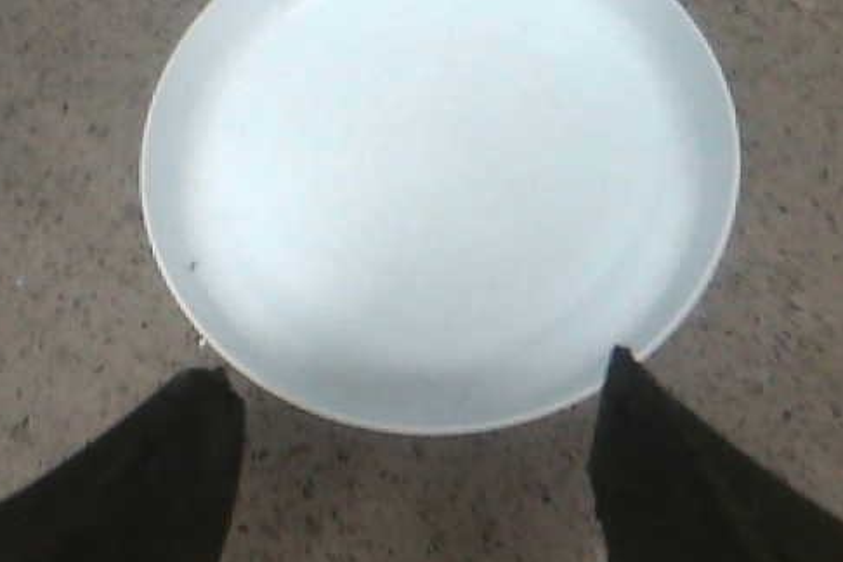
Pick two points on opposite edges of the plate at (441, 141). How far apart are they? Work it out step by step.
Real size ≈ 18.2 cm
Opposite edges: (143, 168), (738, 168)
Apparent size = 738 − 143 = 595 px
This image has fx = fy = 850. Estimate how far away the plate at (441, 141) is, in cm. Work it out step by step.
Depth = focal length × real size ÷ apparent size = 850 × 18.2 ÷ 595 = 26.0 cm
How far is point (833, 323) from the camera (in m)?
0.258
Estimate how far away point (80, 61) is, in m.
0.304
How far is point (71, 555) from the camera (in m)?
0.075
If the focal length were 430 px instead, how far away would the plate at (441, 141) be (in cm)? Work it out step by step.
Depth = focal length × real size ÷ apparent size = 430 × 18.2 ÷ 595 = 13.2 cm
